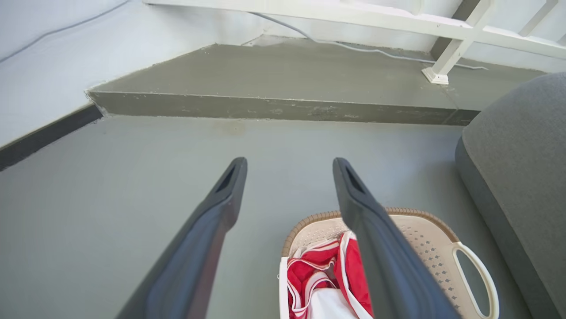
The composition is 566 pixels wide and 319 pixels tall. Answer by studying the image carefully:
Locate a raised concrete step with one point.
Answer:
(274, 106)

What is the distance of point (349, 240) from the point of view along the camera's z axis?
13.71 inches

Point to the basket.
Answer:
[424, 239]
